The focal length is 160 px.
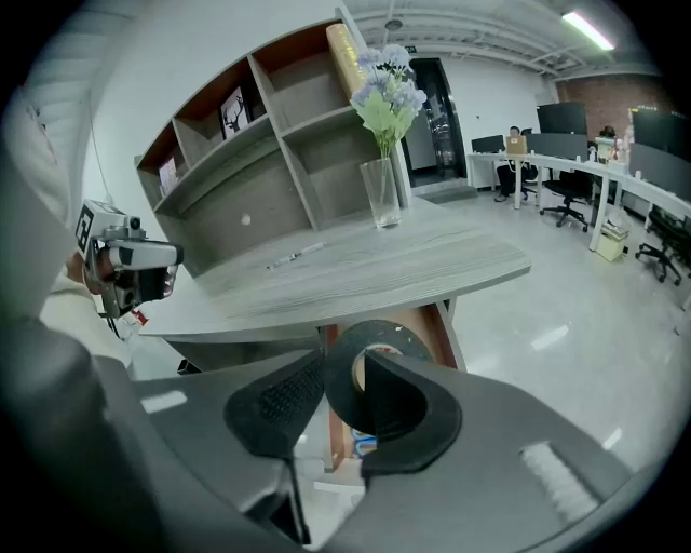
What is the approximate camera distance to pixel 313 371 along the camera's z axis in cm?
8.9

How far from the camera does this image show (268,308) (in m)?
0.214

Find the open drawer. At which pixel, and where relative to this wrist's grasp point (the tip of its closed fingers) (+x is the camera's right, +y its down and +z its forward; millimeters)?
(441,323), offset (144, 23, 102)

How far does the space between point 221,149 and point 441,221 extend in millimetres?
585

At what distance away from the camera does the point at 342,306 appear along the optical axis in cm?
17.6

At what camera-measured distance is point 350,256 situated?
10.45 inches

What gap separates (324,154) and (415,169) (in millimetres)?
3430

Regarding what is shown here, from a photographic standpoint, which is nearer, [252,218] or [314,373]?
[314,373]

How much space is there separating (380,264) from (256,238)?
58.0 centimetres

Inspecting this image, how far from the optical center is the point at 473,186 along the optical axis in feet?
7.876

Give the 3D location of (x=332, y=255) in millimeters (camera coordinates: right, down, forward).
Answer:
(-24, -28, 292)

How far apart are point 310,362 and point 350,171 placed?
537 mm

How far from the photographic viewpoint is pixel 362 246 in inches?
11.19

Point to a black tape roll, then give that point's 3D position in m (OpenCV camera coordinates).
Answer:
[390, 333], at (0.032, 0.045, 0.110)

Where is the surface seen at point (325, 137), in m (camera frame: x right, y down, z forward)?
(-0.061, -0.407, 0.416)

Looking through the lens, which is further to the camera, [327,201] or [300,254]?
[327,201]

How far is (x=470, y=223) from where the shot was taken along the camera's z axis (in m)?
0.239

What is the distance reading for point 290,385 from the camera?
66 millimetres

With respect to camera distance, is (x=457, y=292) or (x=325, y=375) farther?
(x=457, y=292)
